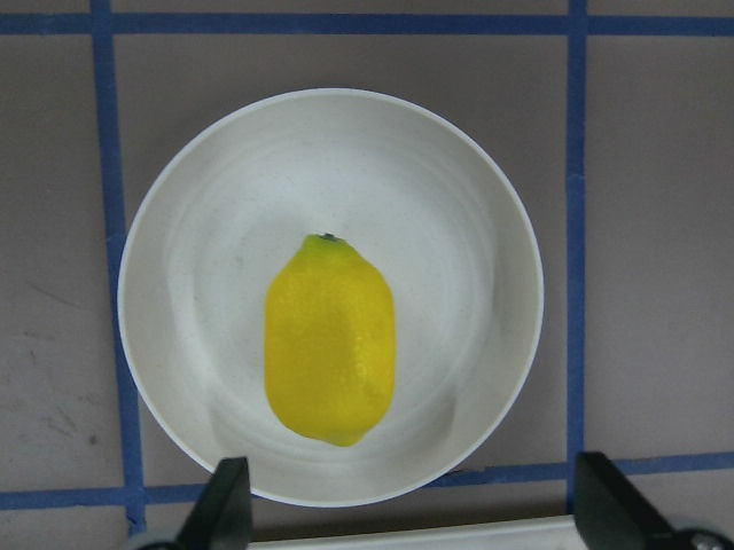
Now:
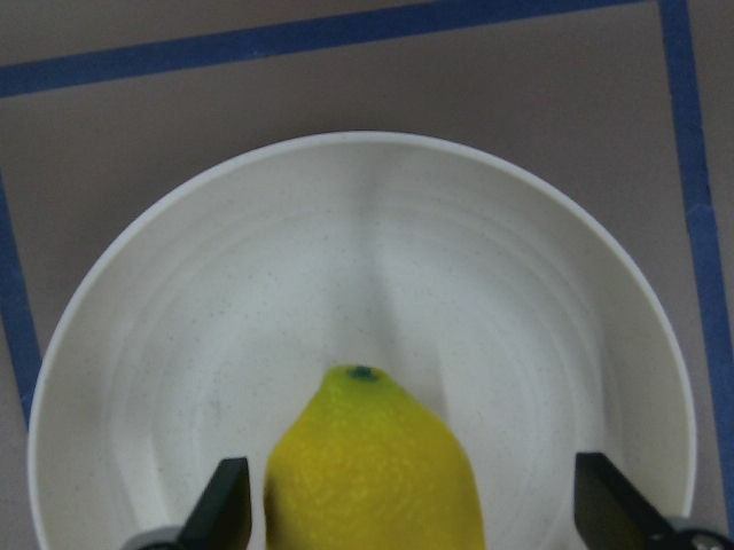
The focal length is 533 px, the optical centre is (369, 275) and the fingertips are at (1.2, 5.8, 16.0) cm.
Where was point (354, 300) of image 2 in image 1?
[341, 203]
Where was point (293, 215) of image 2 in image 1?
[309, 140]
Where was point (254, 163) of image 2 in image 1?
[289, 100]
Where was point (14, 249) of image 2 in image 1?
[117, 137]
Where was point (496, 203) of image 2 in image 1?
[441, 150]
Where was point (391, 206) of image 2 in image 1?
[374, 144]
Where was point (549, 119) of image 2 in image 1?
[486, 101]
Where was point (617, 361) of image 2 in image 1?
[504, 265]
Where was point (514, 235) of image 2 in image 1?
[450, 174]
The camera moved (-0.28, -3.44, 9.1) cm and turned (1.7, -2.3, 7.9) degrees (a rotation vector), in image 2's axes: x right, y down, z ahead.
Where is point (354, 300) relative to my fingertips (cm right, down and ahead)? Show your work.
Match in image 1: (341, 203)
Lens distortion: small
Corrected for the turn = (341, 203) rotated by (-1.7, 2.3, -7.9) degrees = (354, 222)
Shift in y = 222 − 300 = -78 px
Pixels from centre = 222 − 275 = -53 px
Depth = (focal length × move down − pixels from centre × move ahead) ÷ shift = (533 × (-3.44) − (-53) × 9.1) ÷ (-78) = (-1833.52 − (-482.3)) ÷ (-78) = -1351.22 ÷ (-78) = 17.3 cm
Right of the camera = (x − centre x) × depth ÷ focal length = (354 − 369) × 17.3 ÷ 533 = -0.5 cm
Down from the camera = (y − centre y) × depth ÷ focal length = (300 − 275) × 17.3 ÷ 533 = 0.8 cm
From the fingertips = (right, down, depth) − fingertips = (-0.5, 0.8, 17.3) − (1.2, 5.8, 16.0) = (-1.7, -5.0, 1.3) cm
Between the fingers? no
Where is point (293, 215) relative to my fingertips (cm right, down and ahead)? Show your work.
Match in image 1: (309, 140)
Lens distortion: small
Corrected for the turn = (309, 140) rotated by (-1.7, 2.3, -7.9) degrees = (314, 165)
Shift in y = 165 − 215 = -50 px
Pixels from centre = 165 − 275 = -110 px
Depth = (focal length × move down − pixels from centre × move ahead) ÷ shift = (533 × (-3.44) − (-110) × 9.1) ÷ (-50) = (-1833.52 − (-1001)) ÷ (-50) = -832.52 ÷ (-50) = 16.7 cm
Right of the camera = (x − centre x) × depth ÷ focal length = (293 − 369) × 16.7 ÷ 533 = -2.4 cm
Down from the camera = (y − centre y) × depth ÷ focal length = (215 − 275) × 16.7 ÷ 533 = -1.9 cm
From the fingertips = (right, down, depth) − fingertips = (-2.4, -1.9, 16.7) − (1.2, 5.8, 16.0) = (-3.6, -7.7, 0.7) cm
Between the fingers? no
